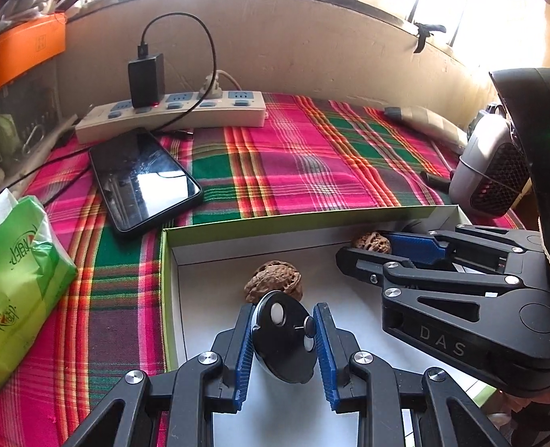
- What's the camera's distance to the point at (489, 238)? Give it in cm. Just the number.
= 11.2
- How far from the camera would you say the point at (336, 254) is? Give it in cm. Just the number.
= 16.0
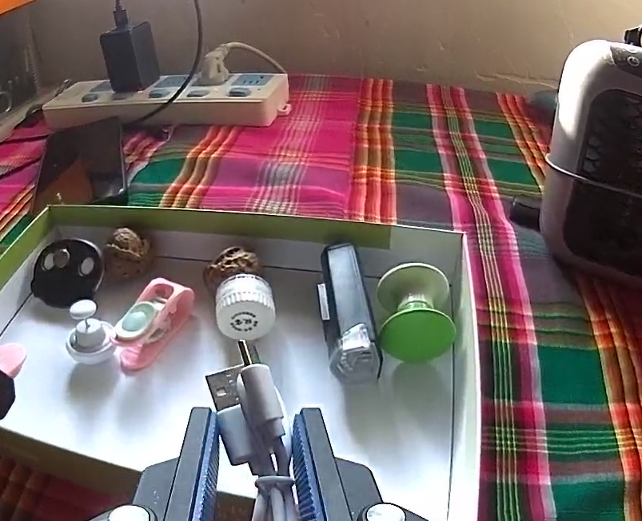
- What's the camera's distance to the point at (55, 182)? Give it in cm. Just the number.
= 34.0
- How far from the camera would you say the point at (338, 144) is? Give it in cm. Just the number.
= 39.0
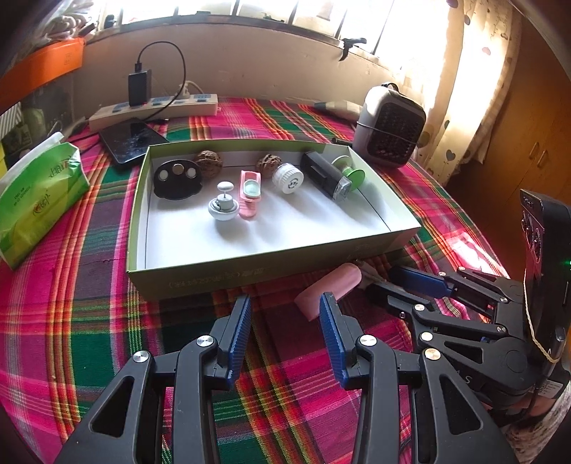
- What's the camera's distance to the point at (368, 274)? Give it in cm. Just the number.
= 16.6
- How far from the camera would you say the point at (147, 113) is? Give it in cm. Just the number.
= 27.5
